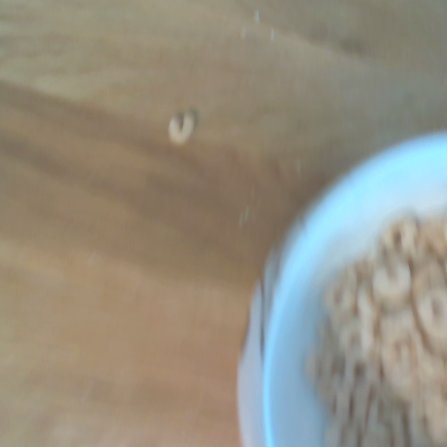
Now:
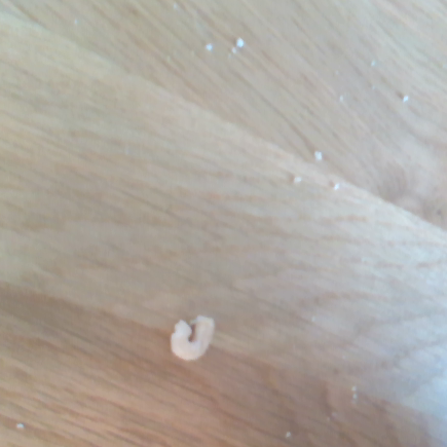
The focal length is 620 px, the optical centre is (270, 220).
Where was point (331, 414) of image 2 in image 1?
[283, 180]
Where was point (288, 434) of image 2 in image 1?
[251, 191]
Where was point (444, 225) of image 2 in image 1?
[362, 57]
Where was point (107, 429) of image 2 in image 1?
[138, 182]
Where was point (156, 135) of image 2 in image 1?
[145, 16]
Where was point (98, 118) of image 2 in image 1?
[109, 10]
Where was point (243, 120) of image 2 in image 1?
[200, 1]
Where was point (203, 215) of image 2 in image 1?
[181, 61]
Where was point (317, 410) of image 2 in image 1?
[272, 177]
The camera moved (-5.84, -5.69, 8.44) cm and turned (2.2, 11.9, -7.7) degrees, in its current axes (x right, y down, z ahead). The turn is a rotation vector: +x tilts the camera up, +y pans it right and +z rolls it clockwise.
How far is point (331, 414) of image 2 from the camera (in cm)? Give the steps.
In image 1: (283, 180)
Lens distortion: small
Corrected for the turn = (283, 180) rotated by (-2.2, -11.9, 7.7) degrees = (157, 197)
Parallax in y = 197 − 414 = -217 px
Pixels from centre = 197 − 220 = -23 px
Depth = (focal length × move down − pixels from centre × move ahead) / parallax = (620 × (-5.69) − (-23) × 8.44) / (-217) = (-3527.8 − (-194.12)) / (-217) = -3333.68 / (-217) = 15.4 cm
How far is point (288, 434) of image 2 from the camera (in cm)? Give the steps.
In image 1: (251, 191)
Lens distortion: small
Corrected for the turn = (251, 191) rotated by (-2.2, -11.9, 7.7) degrees = (122, 203)
Parallax in y = 203 − 434 = -231 px
Pixels from centre = 203 − 220 = -17 px
Depth = (focal length × move down − pixels from centre × move ahead) / parallax = (620 × (-5.69) − (-17) × 8.44) / (-231) = (-3527.8 − (-143.48)) / (-231) = -3384.32 / (-231) = 14.7 cm
